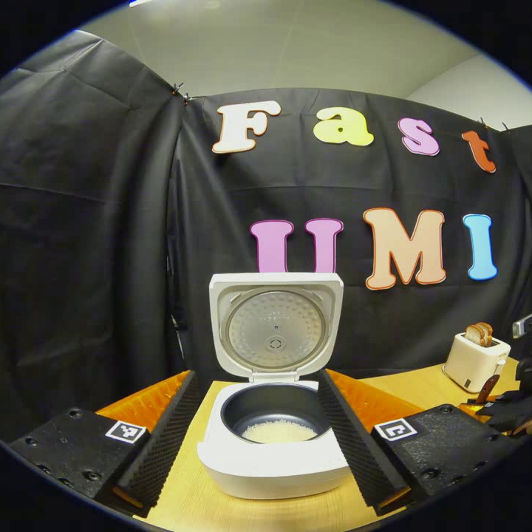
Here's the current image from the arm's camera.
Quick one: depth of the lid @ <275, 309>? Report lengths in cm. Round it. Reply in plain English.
The lid @ <275, 309> is at a depth of 40 centimeters.
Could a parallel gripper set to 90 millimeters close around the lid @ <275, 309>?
no
